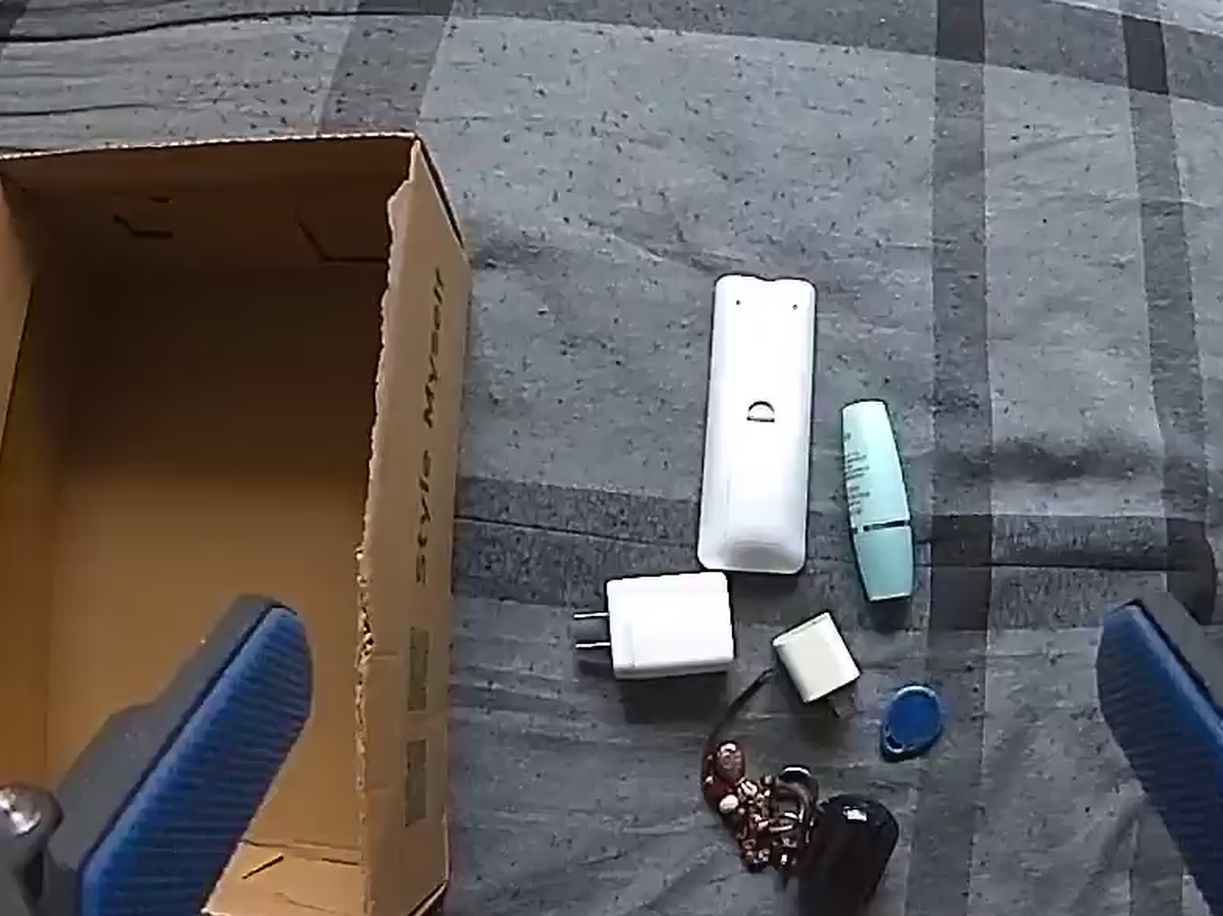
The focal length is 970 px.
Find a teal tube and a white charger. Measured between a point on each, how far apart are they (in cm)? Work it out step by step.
Teal tube: pixel (876, 499), depth ≈ 40.4 cm
White charger: pixel (667, 624), depth ≈ 38.0 cm
Gap across the image ≈ 10.0 cm
Depth gap = 40.4 − 38.0 = 2.4 cm
Straight-line distance = √(gap across the image² + depth gap²) = √(10.0² + 2.4²) = 10.3 cm
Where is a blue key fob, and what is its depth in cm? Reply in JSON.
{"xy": [909, 719], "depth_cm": 38.5}
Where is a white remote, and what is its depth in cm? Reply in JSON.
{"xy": [759, 422], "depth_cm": 41.8}
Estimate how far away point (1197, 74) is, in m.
0.50
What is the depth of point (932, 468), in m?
0.42
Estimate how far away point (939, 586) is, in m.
0.41
